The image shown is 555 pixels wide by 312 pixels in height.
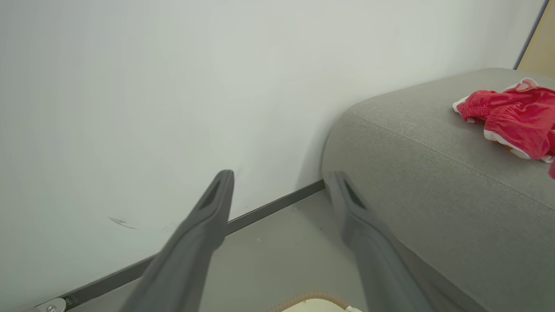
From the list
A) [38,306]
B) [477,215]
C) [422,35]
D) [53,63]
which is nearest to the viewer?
[53,63]

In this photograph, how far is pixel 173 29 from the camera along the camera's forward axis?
36.3cm

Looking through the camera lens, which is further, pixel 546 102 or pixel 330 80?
pixel 330 80

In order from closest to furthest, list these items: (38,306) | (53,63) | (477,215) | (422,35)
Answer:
(53,63) < (477,215) < (38,306) < (422,35)

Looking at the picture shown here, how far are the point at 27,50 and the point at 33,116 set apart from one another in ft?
0.291

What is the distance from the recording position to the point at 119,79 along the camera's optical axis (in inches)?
14.19

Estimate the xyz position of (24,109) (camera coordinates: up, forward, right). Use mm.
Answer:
(62, 317, -341)

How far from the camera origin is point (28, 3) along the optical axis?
26.8cm

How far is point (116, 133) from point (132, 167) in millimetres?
69

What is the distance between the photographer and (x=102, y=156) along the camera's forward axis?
40.2 cm

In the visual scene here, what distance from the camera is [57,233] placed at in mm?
422

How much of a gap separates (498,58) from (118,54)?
1552 millimetres

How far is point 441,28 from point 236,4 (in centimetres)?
68.3

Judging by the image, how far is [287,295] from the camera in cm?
53.6

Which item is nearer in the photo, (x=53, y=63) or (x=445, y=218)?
(x=53, y=63)

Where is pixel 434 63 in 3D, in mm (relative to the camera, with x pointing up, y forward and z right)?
(317, 786, 539)

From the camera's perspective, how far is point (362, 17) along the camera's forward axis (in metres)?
0.535

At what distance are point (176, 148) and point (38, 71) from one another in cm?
22.2

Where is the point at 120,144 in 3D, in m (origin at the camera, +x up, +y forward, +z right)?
(0.018, 0.408, -0.262)

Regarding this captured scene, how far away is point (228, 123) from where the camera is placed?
0.497 metres

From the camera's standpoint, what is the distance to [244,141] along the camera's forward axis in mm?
541

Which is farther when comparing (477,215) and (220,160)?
(220,160)

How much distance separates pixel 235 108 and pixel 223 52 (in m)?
0.112
